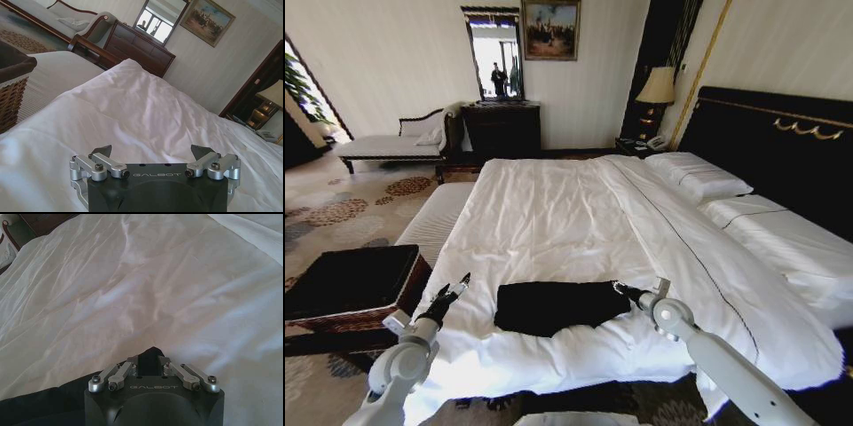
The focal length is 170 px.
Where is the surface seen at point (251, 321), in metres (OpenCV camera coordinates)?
(0.140, 0.000, 0.216)

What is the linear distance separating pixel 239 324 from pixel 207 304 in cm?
5.5

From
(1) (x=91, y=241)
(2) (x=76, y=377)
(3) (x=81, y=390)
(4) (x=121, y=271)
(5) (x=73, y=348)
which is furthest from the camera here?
(1) (x=91, y=241)

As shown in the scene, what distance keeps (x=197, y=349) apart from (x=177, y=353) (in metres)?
0.027

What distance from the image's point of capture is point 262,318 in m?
0.211

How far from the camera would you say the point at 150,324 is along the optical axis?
0.292 metres

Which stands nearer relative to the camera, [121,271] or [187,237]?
[187,237]

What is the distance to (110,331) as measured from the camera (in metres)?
0.322

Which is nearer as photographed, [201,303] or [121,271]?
[201,303]

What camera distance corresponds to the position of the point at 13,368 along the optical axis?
1.167 feet

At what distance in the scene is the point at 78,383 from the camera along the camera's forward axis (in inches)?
10.02

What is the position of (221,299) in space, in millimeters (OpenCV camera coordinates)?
(120, -33, 254)

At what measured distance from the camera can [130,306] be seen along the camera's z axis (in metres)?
0.339

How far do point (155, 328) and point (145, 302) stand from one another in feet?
0.221

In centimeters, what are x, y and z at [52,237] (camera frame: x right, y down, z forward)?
(-57.8, -55.5, 113.5)

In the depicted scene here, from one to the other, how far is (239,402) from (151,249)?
0.391 meters

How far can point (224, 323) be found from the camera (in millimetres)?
231

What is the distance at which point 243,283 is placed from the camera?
9.96 inches

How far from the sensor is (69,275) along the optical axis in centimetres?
56.3

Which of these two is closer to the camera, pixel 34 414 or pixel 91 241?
pixel 34 414

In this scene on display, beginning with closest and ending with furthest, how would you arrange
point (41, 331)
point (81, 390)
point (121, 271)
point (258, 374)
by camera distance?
point (258, 374) → point (81, 390) → point (41, 331) → point (121, 271)

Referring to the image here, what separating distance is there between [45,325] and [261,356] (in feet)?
1.402

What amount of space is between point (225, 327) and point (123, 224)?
25.41 inches
